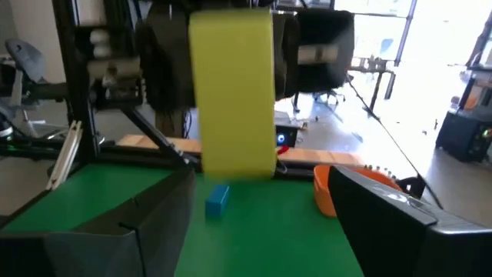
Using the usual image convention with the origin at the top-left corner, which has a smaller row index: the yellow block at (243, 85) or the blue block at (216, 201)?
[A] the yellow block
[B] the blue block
A
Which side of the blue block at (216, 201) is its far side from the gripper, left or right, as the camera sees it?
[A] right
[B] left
B
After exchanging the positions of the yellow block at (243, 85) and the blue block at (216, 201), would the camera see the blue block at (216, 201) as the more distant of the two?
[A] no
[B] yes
A
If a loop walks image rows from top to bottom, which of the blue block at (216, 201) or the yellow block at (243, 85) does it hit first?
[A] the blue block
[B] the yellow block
B
